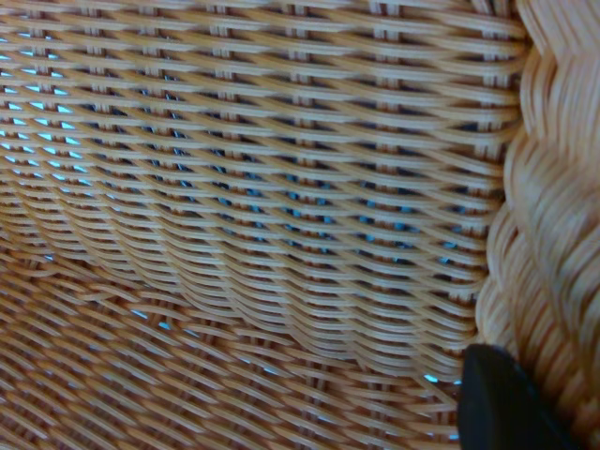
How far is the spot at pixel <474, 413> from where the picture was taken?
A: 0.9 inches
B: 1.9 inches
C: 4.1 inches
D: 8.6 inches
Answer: C
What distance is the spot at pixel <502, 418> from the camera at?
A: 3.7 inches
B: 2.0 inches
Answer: A
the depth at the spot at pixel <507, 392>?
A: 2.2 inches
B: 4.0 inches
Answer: B
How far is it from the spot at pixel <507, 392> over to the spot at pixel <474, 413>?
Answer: 0.3 inches
